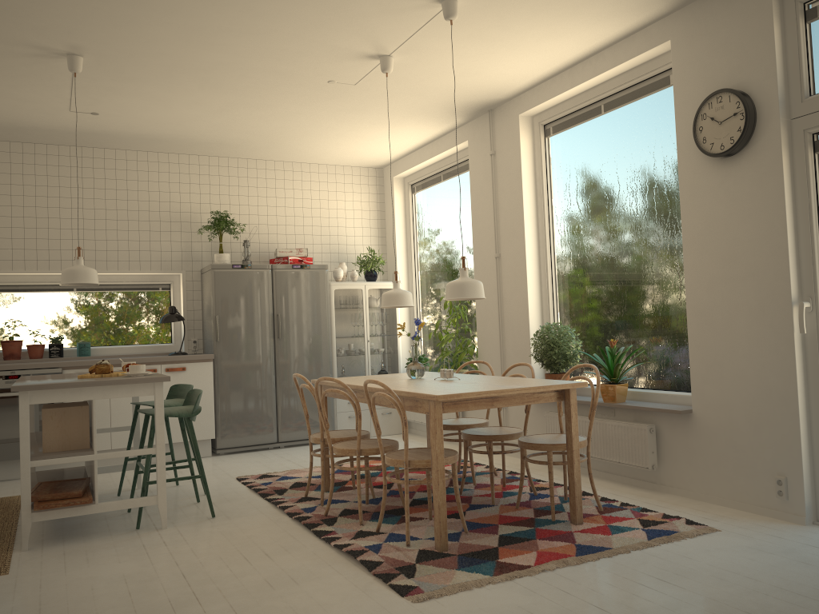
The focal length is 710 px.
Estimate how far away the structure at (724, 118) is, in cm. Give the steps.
Opposite edges: (724, 88), (724, 156)
Real size ≈ 37.9 cm
Size in the image = 156 - 88 = 68 px
Depth = focal length × real size / size in the image = 710 × 37.9 / 68 = 395.7 cm
